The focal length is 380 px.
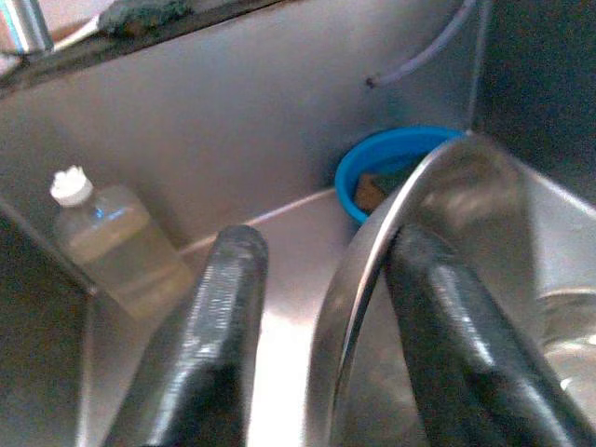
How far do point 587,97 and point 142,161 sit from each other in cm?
39.3

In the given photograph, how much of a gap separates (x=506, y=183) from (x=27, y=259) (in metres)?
0.377

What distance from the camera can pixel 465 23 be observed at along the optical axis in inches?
14.63

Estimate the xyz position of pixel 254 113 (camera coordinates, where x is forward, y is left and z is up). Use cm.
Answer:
(35.0, 4.4, 10.3)

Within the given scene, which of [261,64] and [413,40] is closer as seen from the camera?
[261,64]

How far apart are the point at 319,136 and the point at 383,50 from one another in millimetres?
103

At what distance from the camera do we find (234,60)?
12.44 inches

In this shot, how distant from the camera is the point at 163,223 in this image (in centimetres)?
38.1

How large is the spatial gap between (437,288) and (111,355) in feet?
1.187

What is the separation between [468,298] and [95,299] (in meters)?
0.415

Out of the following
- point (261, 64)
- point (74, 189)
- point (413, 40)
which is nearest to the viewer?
point (74, 189)

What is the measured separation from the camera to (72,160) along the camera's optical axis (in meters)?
0.315

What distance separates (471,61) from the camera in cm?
40.0

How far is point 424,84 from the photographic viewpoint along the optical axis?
39.9 centimetres

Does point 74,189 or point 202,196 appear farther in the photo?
point 202,196

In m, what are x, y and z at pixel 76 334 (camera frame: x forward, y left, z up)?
(0.347, 0.213, -0.108)

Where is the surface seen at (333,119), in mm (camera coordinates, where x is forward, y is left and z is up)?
(388, -35, 107)

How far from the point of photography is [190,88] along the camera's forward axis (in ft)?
1.035

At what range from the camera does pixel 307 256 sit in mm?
380

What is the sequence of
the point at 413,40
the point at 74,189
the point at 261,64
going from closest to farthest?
the point at 74,189 → the point at 261,64 → the point at 413,40

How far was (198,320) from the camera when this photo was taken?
0.060 m

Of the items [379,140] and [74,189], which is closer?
[74,189]

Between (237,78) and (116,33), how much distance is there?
0.326ft
